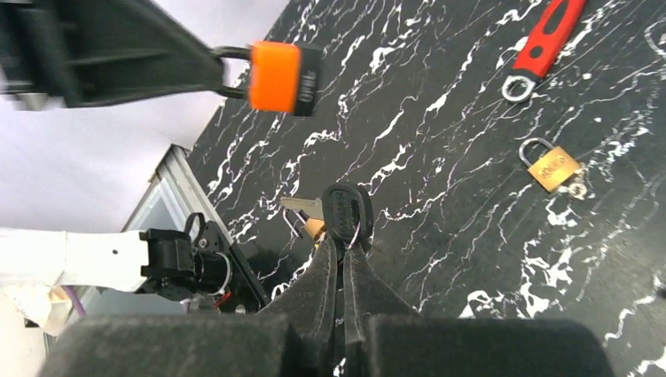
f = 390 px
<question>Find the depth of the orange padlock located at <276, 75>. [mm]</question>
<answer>Roughly 229 mm</answer>
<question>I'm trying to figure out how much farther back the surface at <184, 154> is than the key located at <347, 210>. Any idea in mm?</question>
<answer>Roughly 640 mm</answer>
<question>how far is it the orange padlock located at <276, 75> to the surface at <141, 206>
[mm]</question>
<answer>Roughly 692 mm</answer>
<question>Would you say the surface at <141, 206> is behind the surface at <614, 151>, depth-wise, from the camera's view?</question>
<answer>Yes</answer>
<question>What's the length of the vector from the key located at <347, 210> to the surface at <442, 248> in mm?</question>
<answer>Roughly 308 mm</answer>
